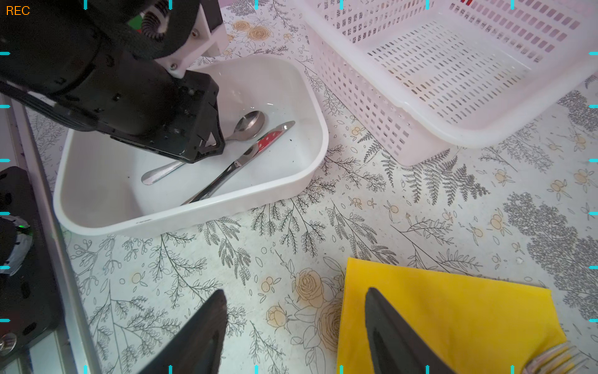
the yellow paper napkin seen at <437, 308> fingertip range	18cm
